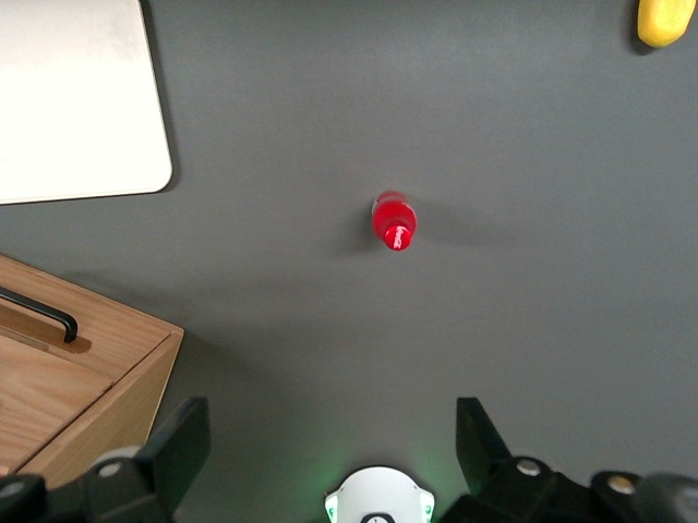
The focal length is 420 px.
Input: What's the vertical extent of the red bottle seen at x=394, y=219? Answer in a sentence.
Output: In this pose, the height of the red bottle seen at x=394, y=219 is 19.3 cm.
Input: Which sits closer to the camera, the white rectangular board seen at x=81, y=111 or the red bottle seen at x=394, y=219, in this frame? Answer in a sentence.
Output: Of the white rectangular board seen at x=81, y=111 and the red bottle seen at x=394, y=219, the shallower in depth is the red bottle.
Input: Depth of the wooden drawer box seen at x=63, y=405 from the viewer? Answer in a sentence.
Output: By my estimate, the wooden drawer box seen at x=63, y=405 is 43.2 cm from the camera.
